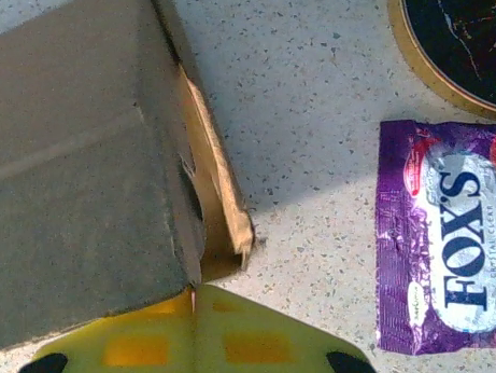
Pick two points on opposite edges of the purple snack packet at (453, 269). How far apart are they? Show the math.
True span: about 12.6 cm
Opposite edges: (453, 123), (453, 350)
Span in the image = 350 - 123 = 227 px
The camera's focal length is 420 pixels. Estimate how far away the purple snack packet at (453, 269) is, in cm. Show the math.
Depth = focal length * true span / span in the image = 420 * 12.6 / 227 = 23.3 cm
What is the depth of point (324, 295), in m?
0.260
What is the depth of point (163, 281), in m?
0.079
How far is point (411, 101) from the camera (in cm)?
25.4
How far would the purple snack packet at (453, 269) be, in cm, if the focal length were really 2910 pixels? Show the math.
Depth = focal length * true span / span in the image = 2910 * 12.6 / 227 = 161.5 cm
